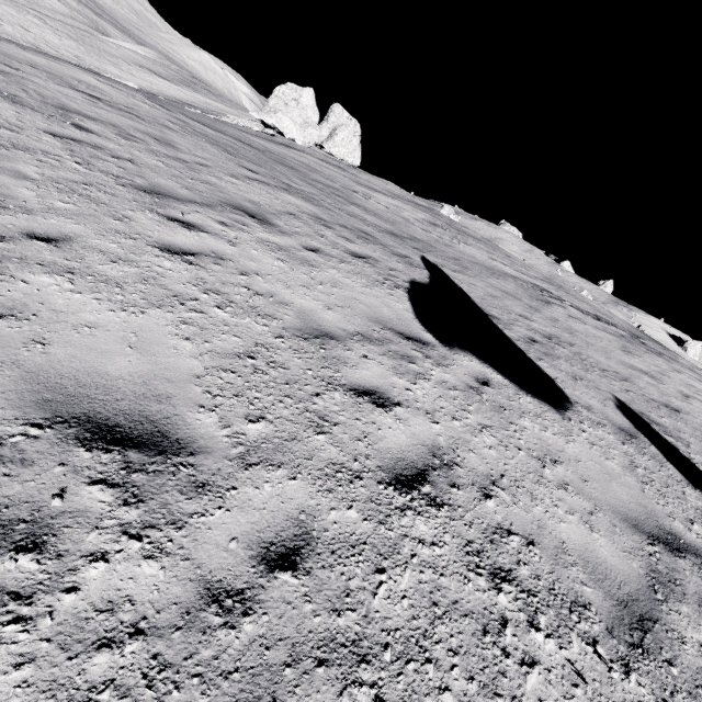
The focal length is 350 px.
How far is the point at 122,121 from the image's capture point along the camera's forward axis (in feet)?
28.8

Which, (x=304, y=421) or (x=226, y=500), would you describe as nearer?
(x=226, y=500)

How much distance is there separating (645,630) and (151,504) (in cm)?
403

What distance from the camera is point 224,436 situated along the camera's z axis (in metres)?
2.75

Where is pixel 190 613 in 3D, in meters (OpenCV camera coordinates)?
(-0.83, 1.36, 1.82)

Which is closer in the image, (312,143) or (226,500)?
(226,500)

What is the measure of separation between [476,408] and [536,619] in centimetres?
247

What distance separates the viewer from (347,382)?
3.99 m

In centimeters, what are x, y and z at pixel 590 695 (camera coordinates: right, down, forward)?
(156, 224, 228)

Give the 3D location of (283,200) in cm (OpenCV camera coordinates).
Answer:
(-177, -395, 919)

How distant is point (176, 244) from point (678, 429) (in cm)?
1055

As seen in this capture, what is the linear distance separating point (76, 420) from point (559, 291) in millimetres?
19712

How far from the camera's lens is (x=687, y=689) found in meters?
2.66

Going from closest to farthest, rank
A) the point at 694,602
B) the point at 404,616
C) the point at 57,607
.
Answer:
1. the point at 57,607
2. the point at 404,616
3. the point at 694,602

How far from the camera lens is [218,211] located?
6609 millimetres

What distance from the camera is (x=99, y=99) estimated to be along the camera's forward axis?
9656 mm

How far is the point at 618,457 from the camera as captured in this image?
5328 mm

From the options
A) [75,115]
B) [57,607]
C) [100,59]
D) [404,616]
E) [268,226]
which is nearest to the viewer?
[57,607]

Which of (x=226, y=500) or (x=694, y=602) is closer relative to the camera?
(x=226, y=500)

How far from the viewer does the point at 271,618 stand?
1.95 m

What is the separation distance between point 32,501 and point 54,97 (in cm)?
1036

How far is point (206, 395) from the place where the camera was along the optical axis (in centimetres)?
300

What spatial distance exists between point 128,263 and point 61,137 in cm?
442
